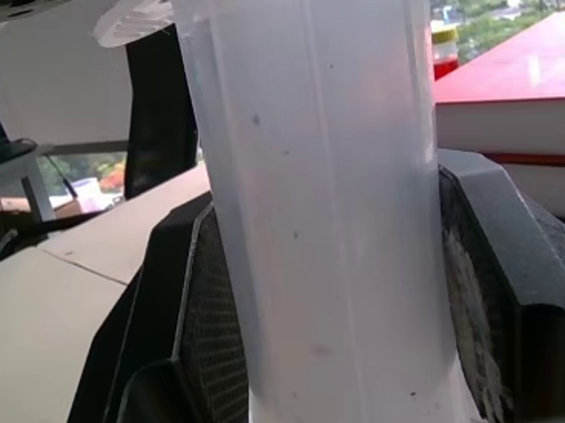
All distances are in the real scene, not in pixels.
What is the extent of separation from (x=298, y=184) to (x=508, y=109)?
27.8 centimetres

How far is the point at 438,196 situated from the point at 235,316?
0.034 metres

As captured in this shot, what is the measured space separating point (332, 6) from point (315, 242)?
0.030 m

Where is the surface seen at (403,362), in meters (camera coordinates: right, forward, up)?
(0.017, 0.087, -0.021)

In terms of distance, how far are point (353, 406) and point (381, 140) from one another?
0.039m

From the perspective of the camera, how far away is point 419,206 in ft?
0.267

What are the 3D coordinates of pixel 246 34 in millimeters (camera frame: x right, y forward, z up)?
(-4, 72, 21)

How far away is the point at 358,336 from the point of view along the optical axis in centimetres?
8.5

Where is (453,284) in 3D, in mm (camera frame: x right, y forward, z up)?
(23, 83, -10)

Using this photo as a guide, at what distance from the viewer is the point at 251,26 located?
7.1cm

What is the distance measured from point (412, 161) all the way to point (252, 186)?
0.83 inches

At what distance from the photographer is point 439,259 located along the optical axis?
0.085 meters

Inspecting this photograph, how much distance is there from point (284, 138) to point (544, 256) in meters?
0.032

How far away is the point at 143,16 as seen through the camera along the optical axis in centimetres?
8.3

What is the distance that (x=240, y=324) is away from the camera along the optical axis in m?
0.091

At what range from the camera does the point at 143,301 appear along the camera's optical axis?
7.0cm

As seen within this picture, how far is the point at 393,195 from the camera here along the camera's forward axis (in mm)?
79

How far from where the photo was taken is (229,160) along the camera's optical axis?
79mm
